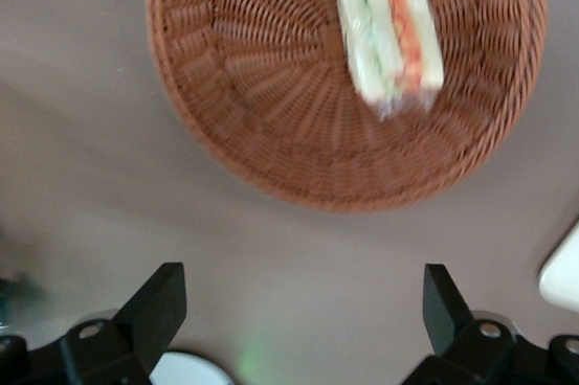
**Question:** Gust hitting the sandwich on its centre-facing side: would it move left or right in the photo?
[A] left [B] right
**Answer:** [B] right

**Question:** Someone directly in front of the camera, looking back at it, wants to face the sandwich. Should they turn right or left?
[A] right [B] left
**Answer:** [B] left

